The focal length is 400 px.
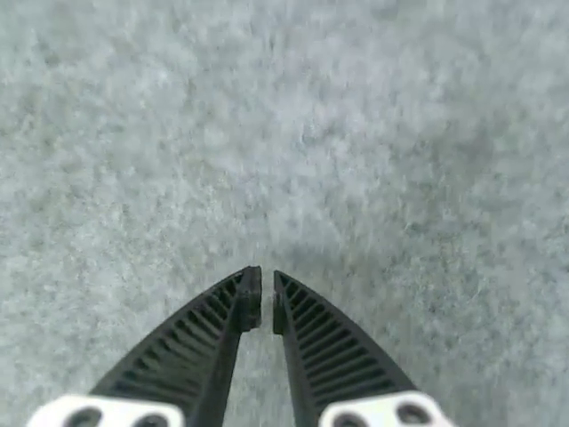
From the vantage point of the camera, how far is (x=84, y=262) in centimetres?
15.2

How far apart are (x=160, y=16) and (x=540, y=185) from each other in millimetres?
182

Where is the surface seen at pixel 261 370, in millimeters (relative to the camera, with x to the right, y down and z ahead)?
(-11, 57, 145)

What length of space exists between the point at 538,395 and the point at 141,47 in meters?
0.212

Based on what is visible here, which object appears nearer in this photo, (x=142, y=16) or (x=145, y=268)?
(x=145, y=268)

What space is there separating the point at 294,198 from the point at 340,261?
0.031m

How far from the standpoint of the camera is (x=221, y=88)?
0.174 meters

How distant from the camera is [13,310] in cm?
14.7

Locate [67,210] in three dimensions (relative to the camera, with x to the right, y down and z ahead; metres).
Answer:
(-0.088, -0.001, 0.157)

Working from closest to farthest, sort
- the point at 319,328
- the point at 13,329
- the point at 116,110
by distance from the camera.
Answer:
the point at 319,328
the point at 13,329
the point at 116,110

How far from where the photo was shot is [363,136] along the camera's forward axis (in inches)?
6.73

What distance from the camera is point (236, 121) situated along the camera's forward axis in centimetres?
17.0

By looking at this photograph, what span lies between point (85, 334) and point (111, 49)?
0.120m

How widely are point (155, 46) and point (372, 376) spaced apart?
162 millimetres

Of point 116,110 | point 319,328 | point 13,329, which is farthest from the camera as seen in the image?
point 116,110

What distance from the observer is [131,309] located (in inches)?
5.85

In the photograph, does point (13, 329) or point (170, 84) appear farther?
point (170, 84)

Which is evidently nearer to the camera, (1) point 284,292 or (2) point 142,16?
(1) point 284,292

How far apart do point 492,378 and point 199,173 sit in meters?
0.136

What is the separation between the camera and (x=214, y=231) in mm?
157

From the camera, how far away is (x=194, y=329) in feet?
0.327

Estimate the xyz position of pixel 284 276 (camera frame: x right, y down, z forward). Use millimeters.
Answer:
(-3, 20, 129)

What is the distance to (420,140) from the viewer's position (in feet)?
0.563
